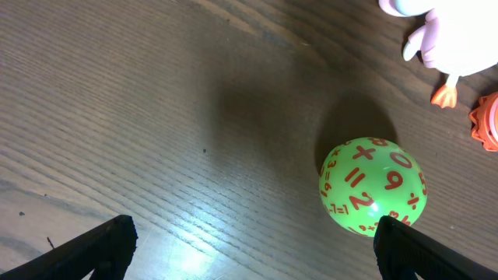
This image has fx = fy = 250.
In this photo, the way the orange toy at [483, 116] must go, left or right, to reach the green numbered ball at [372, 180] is left.
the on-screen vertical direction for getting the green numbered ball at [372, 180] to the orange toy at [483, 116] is up
